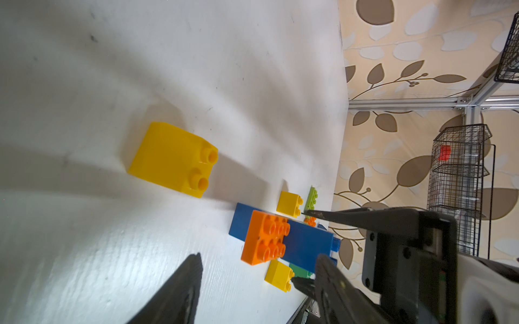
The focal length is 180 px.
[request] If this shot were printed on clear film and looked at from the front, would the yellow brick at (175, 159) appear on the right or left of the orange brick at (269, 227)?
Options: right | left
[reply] left
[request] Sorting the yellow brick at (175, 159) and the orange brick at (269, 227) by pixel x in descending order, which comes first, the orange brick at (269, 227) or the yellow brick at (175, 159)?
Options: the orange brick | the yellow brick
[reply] the orange brick
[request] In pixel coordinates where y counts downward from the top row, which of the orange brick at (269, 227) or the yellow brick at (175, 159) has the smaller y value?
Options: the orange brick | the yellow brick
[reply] the yellow brick
